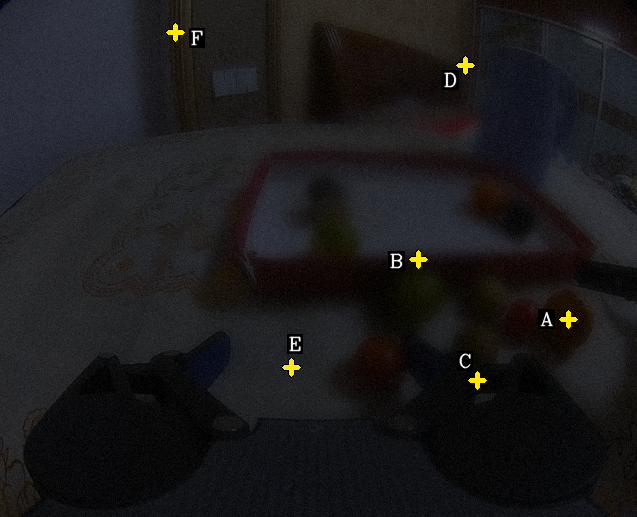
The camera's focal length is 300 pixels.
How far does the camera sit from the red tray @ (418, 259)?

The range from the camera to the red tray @ (418, 259) is 17.1 cm.

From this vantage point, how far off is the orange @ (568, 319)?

From where the picture was taken, the orange @ (568, 319) is about 13.8 cm away.

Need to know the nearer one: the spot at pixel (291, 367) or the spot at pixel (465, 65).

Looking at the spot at pixel (291, 367) and the spot at pixel (465, 65), the camera sits closer to the spot at pixel (291, 367).

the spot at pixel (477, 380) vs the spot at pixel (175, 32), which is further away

Checking the spot at pixel (477, 380) against the spot at pixel (175, 32), the farther from the camera turns out to be the spot at pixel (175, 32).

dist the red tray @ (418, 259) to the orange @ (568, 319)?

Straight-line distance, the red tray @ (418, 259) to the orange @ (568, 319): 11.3 cm.

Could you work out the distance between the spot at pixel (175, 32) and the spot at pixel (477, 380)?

The spot at pixel (175, 32) and the spot at pixel (477, 380) are 95.2 cm apart.

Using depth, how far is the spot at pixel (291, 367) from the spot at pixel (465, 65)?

Going straight from the spot at pixel (291, 367) to the spot at pixel (465, 65) covers 314.4 cm.

